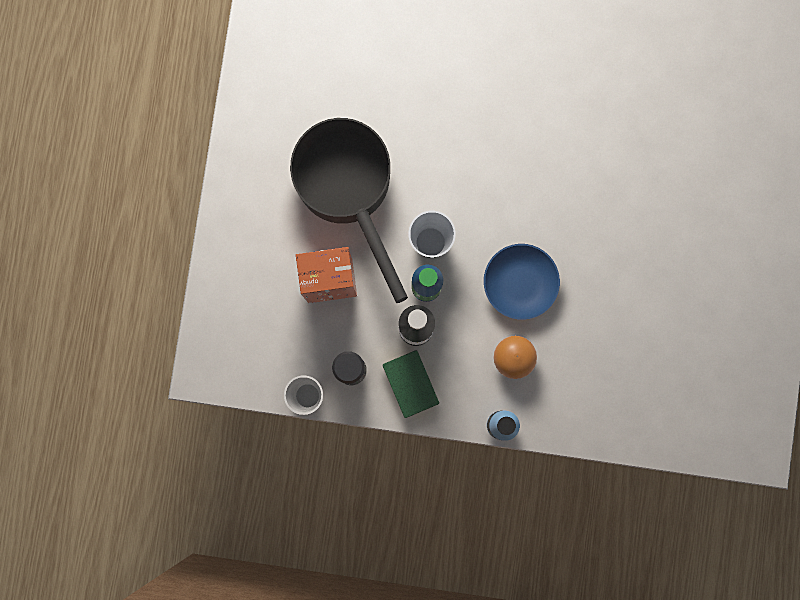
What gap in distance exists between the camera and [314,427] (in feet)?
9.39

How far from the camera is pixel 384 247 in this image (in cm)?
214.5

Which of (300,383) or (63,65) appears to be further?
(63,65)

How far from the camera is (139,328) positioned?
288.3 centimetres

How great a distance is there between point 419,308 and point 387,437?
83.9cm

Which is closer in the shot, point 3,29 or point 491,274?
point 491,274

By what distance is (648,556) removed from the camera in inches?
111.62

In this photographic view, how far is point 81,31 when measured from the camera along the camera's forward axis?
294.4cm

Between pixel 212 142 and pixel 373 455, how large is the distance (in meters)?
0.91

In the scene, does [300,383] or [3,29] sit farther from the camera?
[3,29]

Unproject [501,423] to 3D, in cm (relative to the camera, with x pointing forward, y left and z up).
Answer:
(208.9, -16.6, -20.2)

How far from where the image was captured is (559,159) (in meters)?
2.26

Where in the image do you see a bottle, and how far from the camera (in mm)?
(503, 425), 2089 mm

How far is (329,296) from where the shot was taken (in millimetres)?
2166

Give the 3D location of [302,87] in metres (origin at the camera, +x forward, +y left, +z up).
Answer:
(2.269, 0.173, 0.377)

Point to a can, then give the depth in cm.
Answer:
(349, 368), 209.1 cm

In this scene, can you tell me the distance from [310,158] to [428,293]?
34.3 centimetres

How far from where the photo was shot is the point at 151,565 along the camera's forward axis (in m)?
2.84

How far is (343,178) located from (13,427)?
43.33 inches
